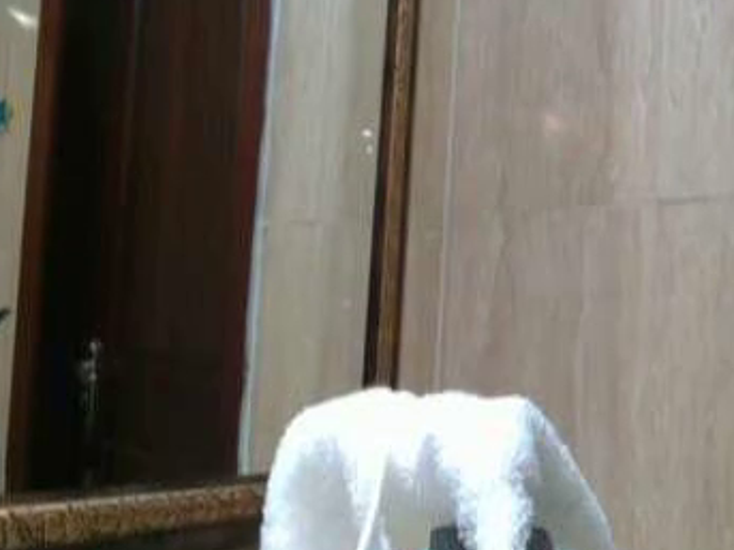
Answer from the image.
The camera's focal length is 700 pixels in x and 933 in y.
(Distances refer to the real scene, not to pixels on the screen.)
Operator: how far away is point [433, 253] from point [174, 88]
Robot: 82.5cm
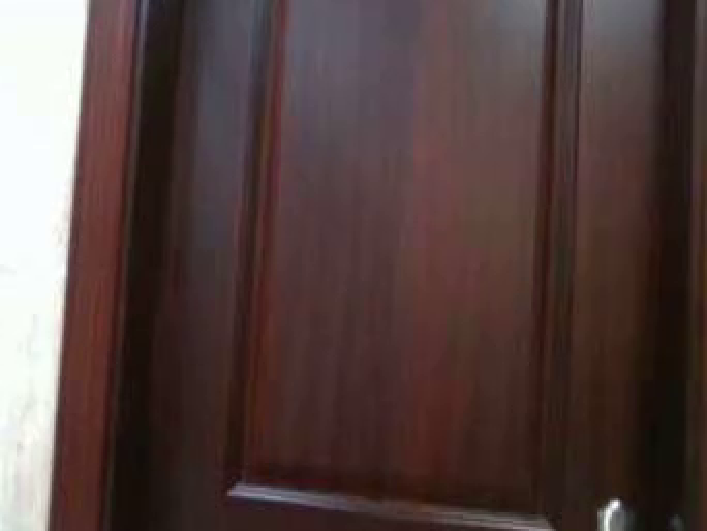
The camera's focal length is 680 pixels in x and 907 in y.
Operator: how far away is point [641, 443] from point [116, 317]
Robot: 66.8cm
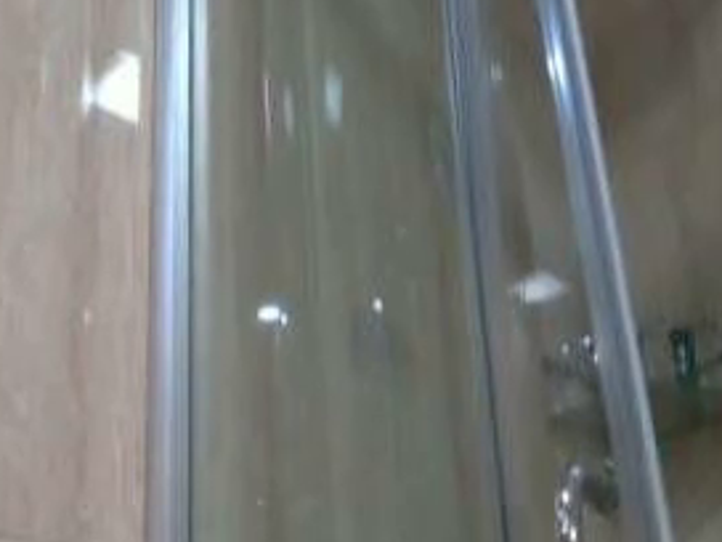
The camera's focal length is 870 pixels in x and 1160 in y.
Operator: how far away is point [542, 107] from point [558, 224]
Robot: 6.4cm
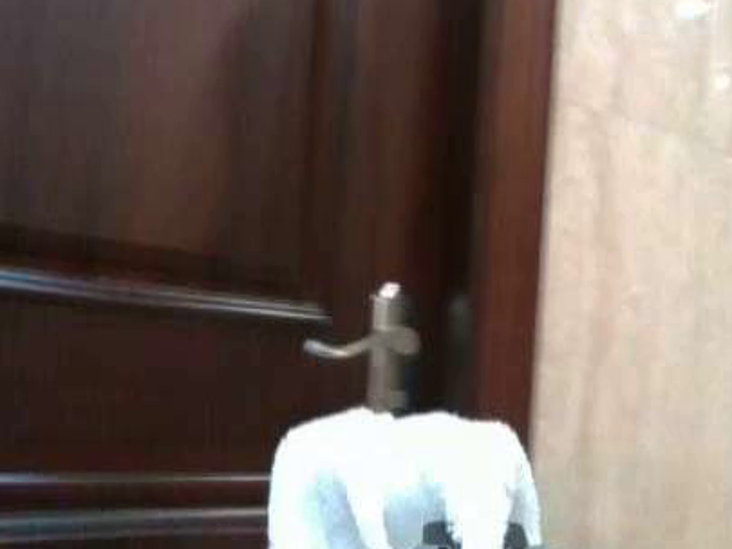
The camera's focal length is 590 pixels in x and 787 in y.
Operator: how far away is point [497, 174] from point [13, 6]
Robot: 47.2cm
